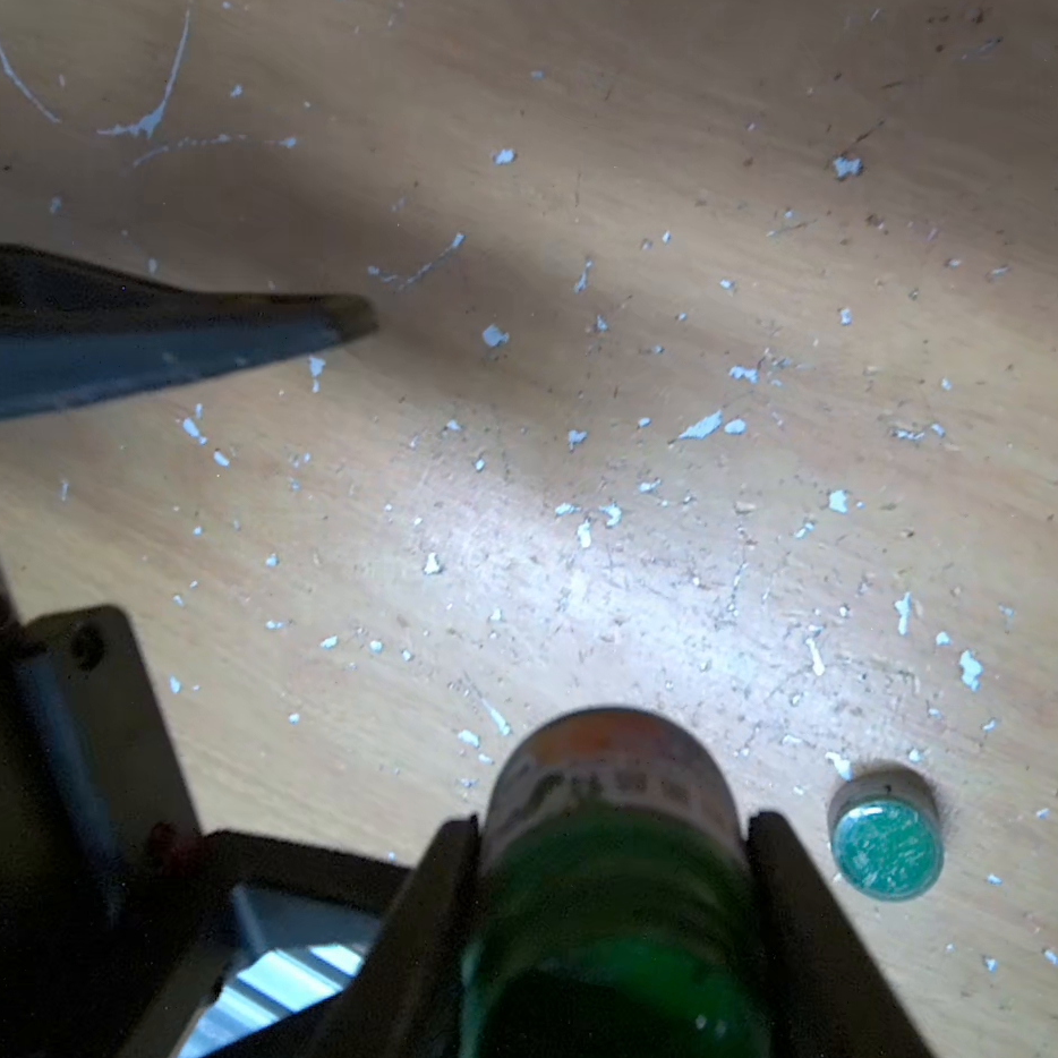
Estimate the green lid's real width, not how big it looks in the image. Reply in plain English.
Probably around 32 mm.
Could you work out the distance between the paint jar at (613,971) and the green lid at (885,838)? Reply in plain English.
~197 mm
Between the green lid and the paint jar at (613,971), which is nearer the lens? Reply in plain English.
It looks like the paint jar is nearer.
